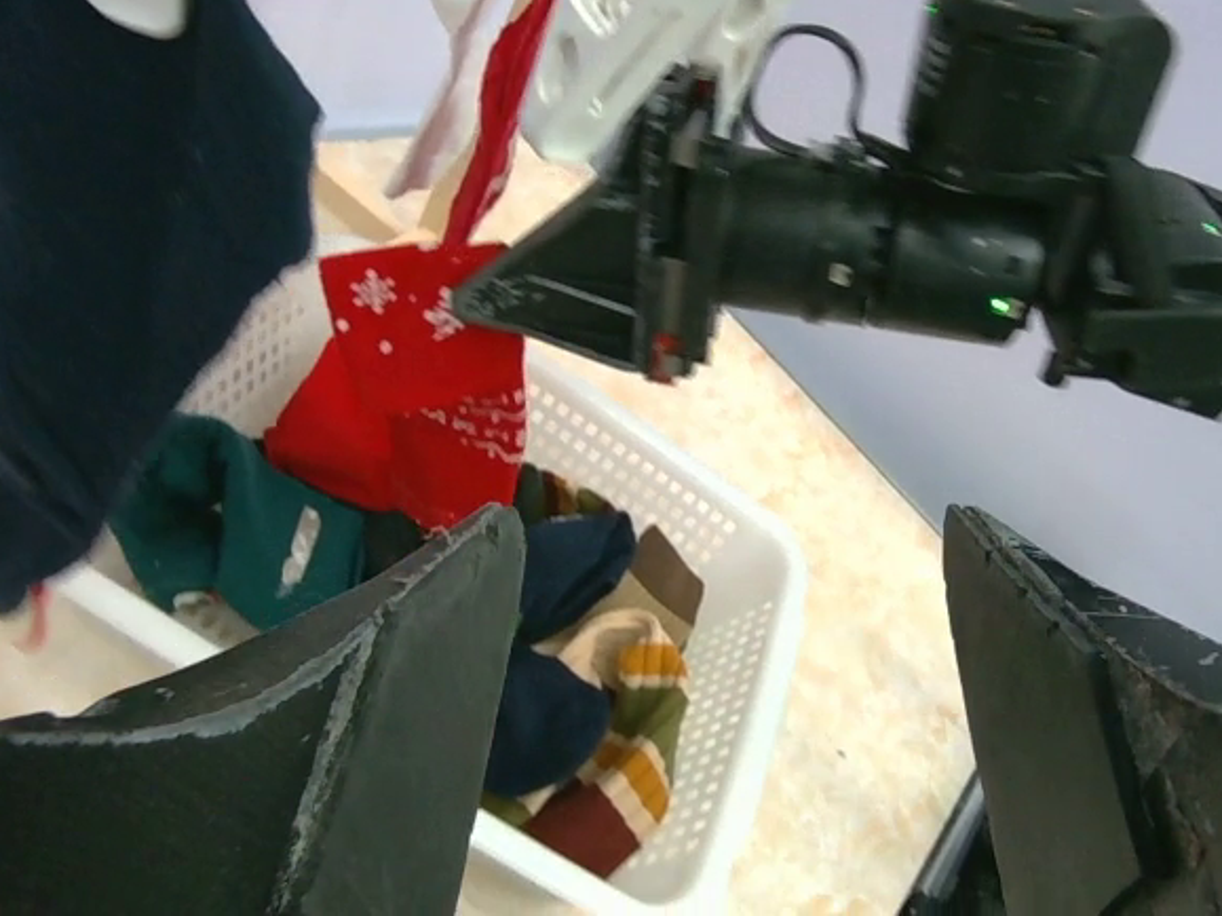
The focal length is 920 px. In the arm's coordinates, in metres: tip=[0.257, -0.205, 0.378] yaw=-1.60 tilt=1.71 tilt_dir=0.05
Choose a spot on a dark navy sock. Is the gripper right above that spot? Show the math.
Dark navy sock: pixel (85, 304)
Spot straight below the gripper: below the picture
Offset right in the picture ≈ -0.118 m
Offset up in the picture ≈ 0.050 m
Picture right, in the arm's axes = (cos(yaw), sin(yaw)) = (cos(-1.60), sin(-1.60)) = (-0.029, -1.000)
Picture up, in the arm's axes = (-sin(yaw), cos(yaw)) = (1.000, -0.029)
Move = offset right × picture right + offset up × picture up = -0.118 × (-0.029, -1.000) + 0.050 × (1.000, -0.029) = (0.053, 0.117) m
New position = tip + move = (0.257, -0.205) + (0.053, 0.117) = (0.310, -0.088) m
Distance to move = √(0.053² + 0.117²) = 0.128 m
Lined up (within 0.02 m)? 0.128 ≥ 0.02, so no
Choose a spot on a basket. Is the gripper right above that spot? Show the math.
Basket: pixel (594, 442)
Spot straight below the gripper: below the picture
Offset right in the picture ≈ 0.054 m
Offset up in the picture ≈ 0.311 m
Picture right, in the arm's axes = (cos(yaw), sin(yaw)) = (cos(-1.60), sin(-1.60)) = (-0.029, -1.000)
Picture up, in the arm's axes = (-sin(yaw), cos(yaw)) = (1.000, -0.029)
Move = offset right × picture right + offset up × picture up = 0.054 × (-0.029, -1.000) + 0.311 × (1.000, -0.029) = (0.309, -0.063) m
New position = tip + move = (0.257, -0.205) + (0.309, -0.063) = (0.566, -0.268) m
Distance to move = √(0.309² + (-0.063)²) = 0.315 m
Lined up (within 0.02 m)? 0.315 ≥ 0.02, so no
